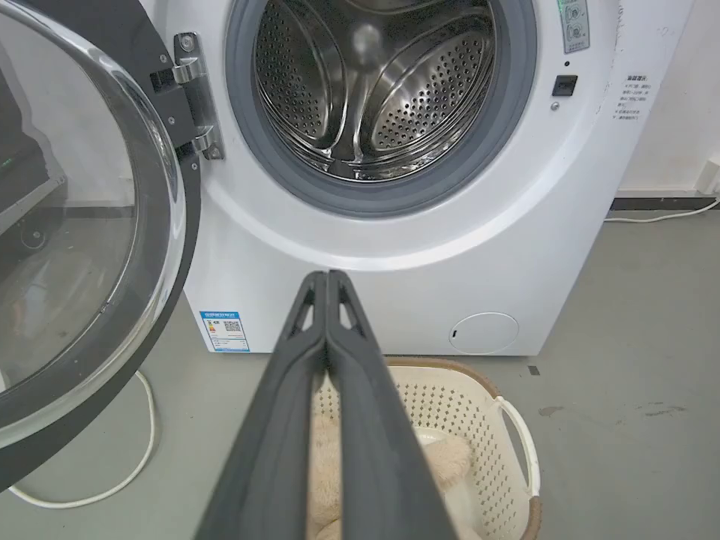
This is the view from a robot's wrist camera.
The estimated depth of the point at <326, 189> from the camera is 49.5 cm.
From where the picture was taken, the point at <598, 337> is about 75.2 cm away.
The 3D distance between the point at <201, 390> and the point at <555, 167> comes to 66.0 cm.
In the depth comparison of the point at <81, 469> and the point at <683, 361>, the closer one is the point at <81, 469>.
